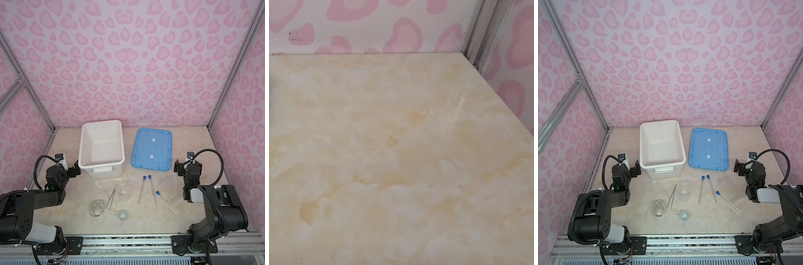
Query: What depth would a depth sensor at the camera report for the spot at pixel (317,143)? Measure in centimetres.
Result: About 27.0 centimetres
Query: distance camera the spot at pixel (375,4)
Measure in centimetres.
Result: About 42.6 centimetres
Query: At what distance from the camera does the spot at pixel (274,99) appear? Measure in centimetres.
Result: About 30.6 centimetres
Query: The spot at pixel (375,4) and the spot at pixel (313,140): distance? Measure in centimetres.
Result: About 23.3 centimetres
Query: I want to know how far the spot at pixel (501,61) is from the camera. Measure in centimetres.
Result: About 48.1 centimetres
